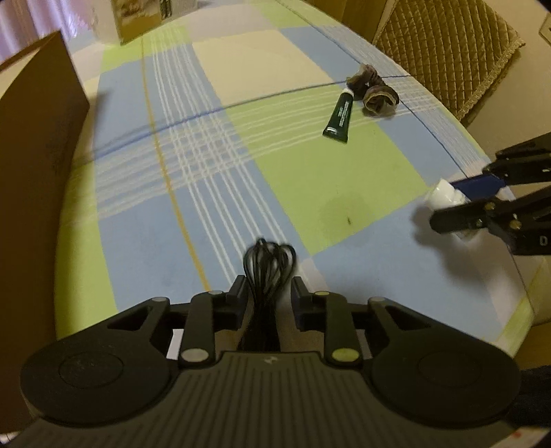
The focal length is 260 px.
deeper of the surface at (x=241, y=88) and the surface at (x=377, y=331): The surface at (x=241, y=88)
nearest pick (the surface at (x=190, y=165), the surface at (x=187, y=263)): The surface at (x=187, y=263)
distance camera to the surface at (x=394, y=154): 23.8 centimeters
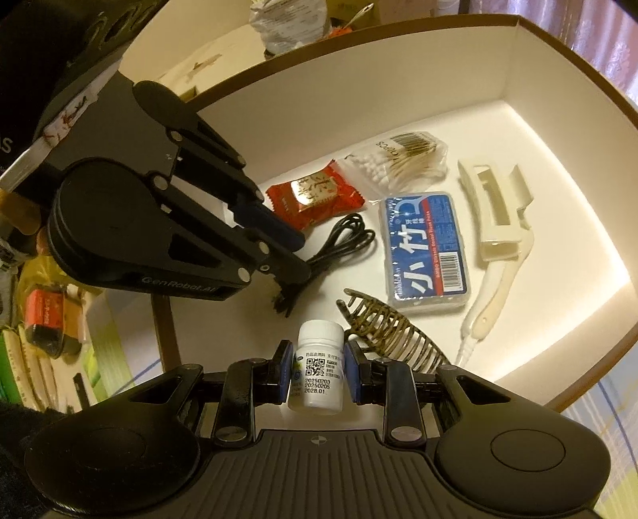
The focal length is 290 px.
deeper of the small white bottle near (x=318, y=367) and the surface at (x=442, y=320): The surface at (x=442, y=320)
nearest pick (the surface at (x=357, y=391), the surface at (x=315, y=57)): The surface at (x=357, y=391)
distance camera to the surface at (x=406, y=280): 18.5 centimeters
